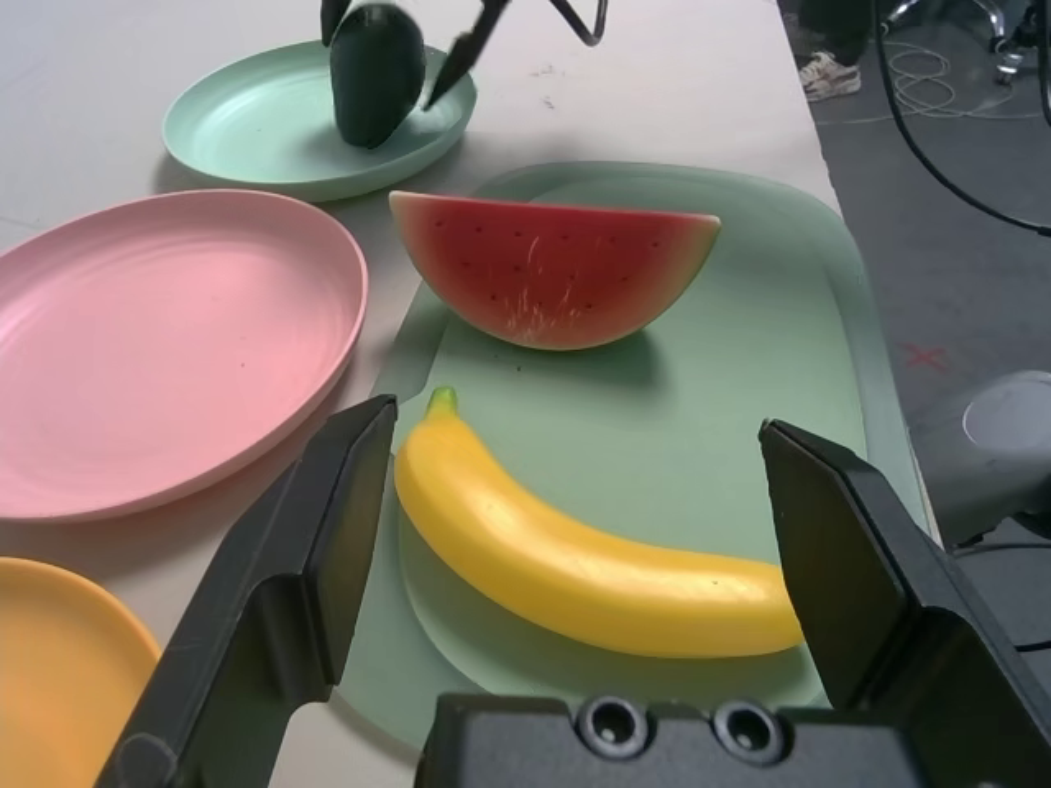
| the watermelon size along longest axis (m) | 0.114 |
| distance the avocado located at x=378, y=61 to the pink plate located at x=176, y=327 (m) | 0.191 |
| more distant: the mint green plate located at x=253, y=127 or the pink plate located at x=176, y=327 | mint green plate |
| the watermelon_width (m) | 0.062 |
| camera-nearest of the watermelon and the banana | banana |
